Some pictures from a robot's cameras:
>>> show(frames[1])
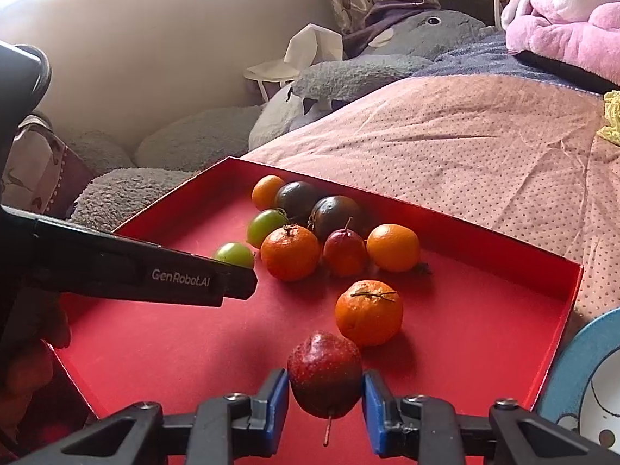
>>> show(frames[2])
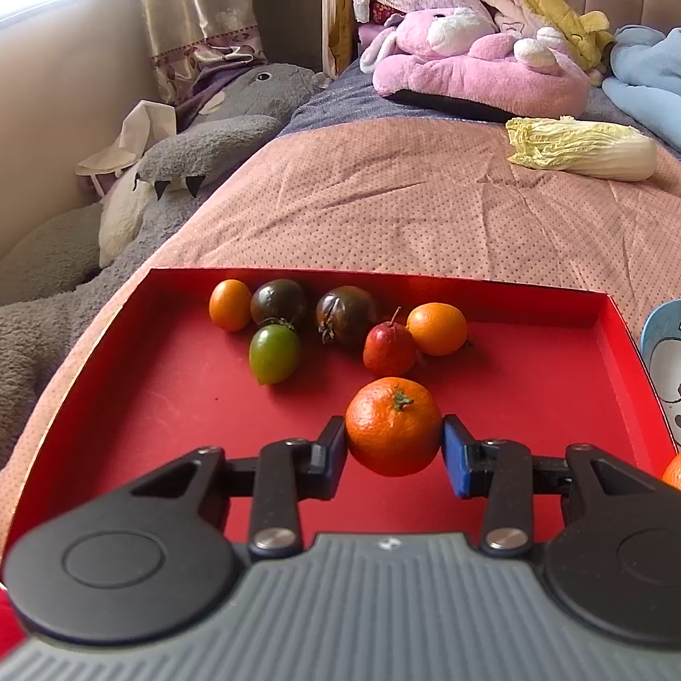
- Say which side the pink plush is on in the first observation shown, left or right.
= right
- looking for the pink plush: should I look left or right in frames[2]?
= right
